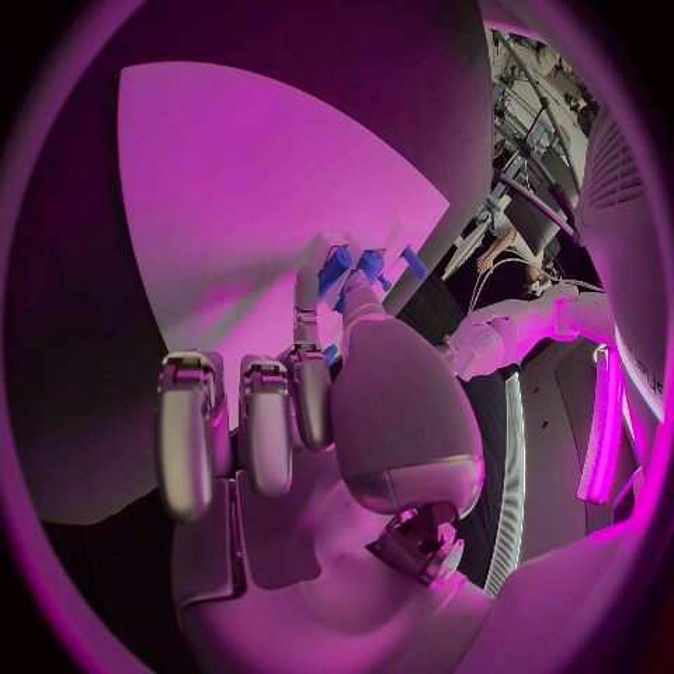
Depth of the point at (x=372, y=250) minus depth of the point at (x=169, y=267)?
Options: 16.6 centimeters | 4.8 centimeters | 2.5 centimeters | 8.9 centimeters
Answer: 8.9 centimeters
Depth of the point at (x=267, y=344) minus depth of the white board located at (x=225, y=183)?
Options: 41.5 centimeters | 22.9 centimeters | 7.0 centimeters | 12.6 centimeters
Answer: 12.6 centimeters
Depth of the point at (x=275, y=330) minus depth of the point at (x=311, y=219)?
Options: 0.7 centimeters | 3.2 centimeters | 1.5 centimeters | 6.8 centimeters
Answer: 6.8 centimeters
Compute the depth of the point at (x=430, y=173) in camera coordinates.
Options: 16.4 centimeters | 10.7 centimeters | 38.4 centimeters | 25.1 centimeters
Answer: 16.4 centimeters
